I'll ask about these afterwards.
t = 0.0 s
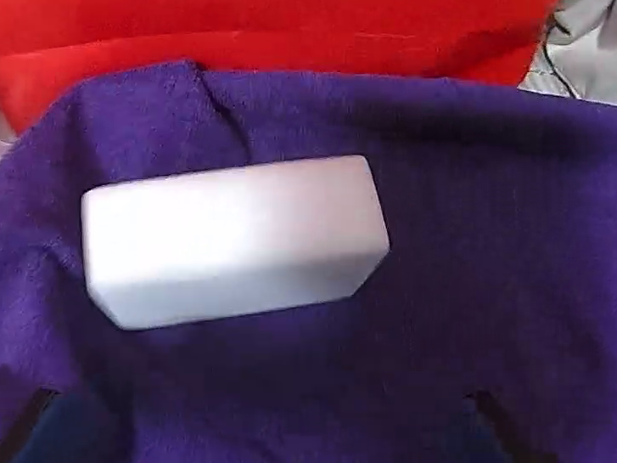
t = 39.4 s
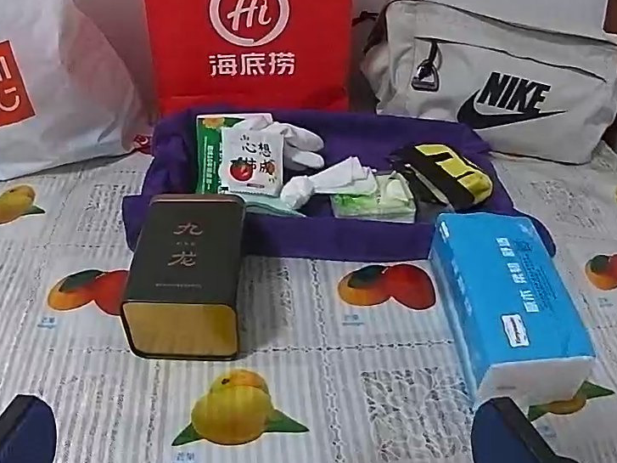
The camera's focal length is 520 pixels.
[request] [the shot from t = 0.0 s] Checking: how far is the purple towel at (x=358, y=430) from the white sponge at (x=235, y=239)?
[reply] 3.0in
